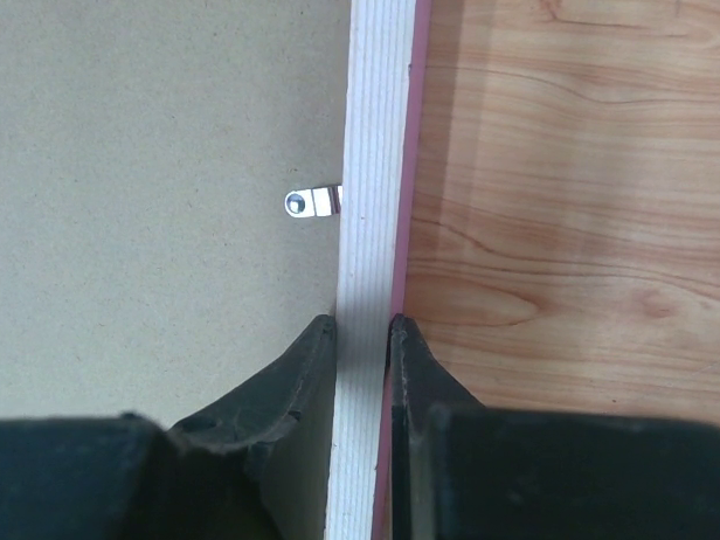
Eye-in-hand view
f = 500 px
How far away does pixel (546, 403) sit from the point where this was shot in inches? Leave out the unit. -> 5.9
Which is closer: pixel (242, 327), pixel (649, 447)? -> pixel (649, 447)
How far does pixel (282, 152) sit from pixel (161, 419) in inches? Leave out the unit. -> 4.5
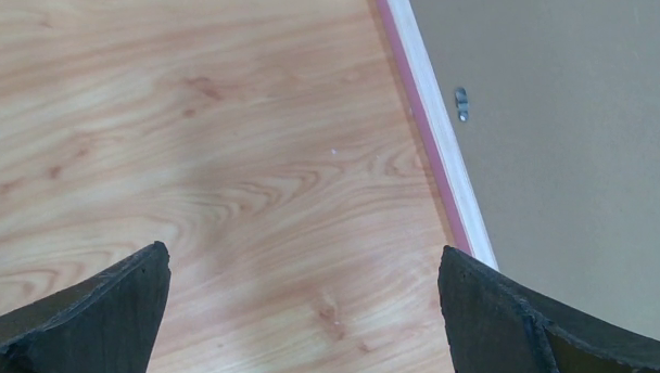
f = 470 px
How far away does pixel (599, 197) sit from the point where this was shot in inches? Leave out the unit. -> 14.2
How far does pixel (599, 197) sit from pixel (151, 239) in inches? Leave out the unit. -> 12.9
